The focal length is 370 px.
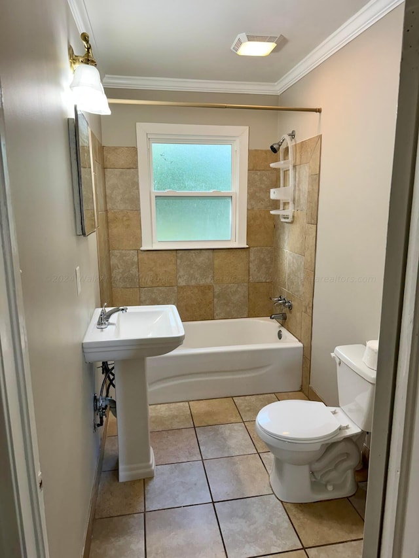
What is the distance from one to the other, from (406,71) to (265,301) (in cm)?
300

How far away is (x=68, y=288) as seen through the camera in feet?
4.74

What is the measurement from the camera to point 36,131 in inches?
42.4

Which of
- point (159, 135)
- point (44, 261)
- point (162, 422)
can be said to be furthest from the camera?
point (159, 135)

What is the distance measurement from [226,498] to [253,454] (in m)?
0.39

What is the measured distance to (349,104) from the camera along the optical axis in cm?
216

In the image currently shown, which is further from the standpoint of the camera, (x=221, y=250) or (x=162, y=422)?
(x=221, y=250)

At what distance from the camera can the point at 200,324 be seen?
3.43m

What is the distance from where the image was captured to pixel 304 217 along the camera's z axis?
2.78 metres

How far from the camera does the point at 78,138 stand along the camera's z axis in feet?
5.38

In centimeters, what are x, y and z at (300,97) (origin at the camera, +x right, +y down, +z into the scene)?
(68, -136, 279)

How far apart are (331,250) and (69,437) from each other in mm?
1846

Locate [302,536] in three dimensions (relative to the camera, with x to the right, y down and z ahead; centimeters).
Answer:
(42, 117, 168)

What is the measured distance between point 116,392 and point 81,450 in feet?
1.34

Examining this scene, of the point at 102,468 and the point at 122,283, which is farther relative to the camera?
the point at 122,283

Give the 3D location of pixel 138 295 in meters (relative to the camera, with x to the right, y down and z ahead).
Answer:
(-0.64, 0.15, 3.34)

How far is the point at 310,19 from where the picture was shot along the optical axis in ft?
6.62

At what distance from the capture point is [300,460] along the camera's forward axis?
1792 mm

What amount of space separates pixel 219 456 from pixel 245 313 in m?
1.58

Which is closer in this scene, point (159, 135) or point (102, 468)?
point (102, 468)

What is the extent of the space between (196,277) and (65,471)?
2.29 meters

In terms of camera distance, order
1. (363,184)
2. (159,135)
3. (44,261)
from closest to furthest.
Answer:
(44,261)
(363,184)
(159,135)

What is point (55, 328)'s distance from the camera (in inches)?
47.1
